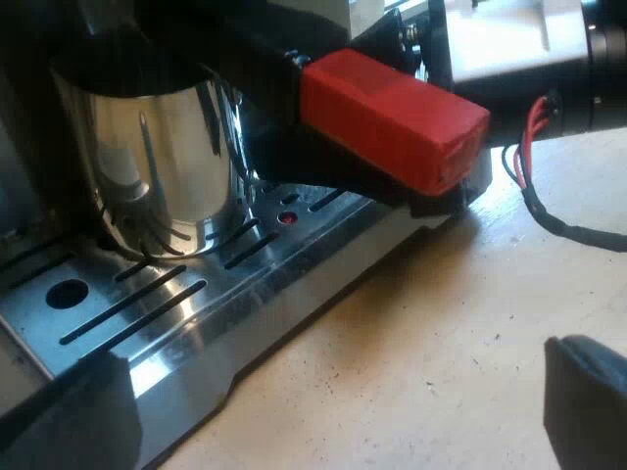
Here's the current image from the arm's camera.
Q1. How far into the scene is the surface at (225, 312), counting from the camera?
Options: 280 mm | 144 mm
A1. 280 mm

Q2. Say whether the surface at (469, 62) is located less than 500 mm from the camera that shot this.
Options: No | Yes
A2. Yes

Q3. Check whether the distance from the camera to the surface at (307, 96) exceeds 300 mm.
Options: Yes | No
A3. No

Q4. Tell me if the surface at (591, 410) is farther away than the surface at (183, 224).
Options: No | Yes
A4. No

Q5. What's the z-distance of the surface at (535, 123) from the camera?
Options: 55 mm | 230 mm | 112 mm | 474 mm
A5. 230 mm

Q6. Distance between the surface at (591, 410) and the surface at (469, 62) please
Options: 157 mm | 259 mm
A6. 157 mm

